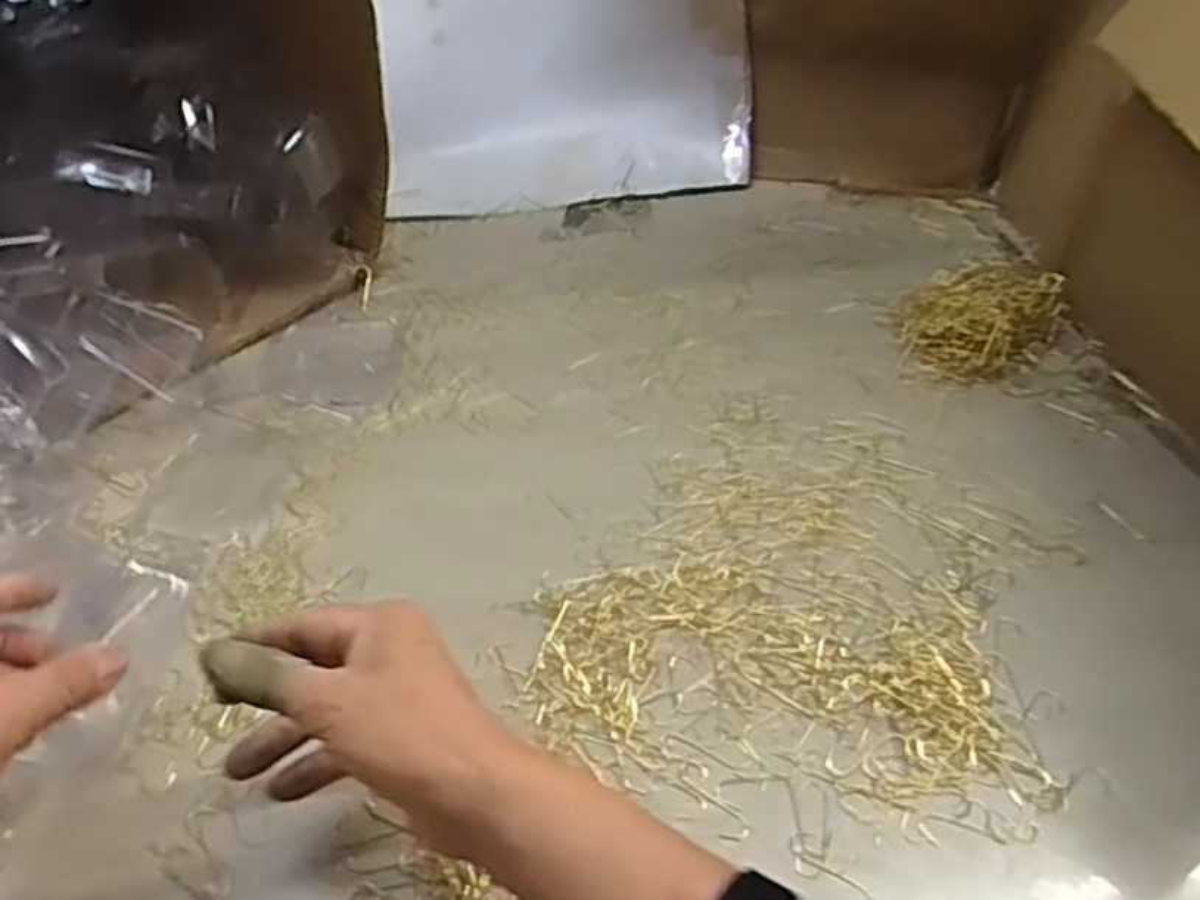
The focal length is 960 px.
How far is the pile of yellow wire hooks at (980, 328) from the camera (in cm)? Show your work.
Endpoints: (891, 320), (1064, 320)
True span ≈ 12.6 cm
Span in pixels = 1064 - 891 = 173 px
Distance from the camera = focal length * true span / span in pixels = 960 * 12.6 / 173 = 69.9 cm
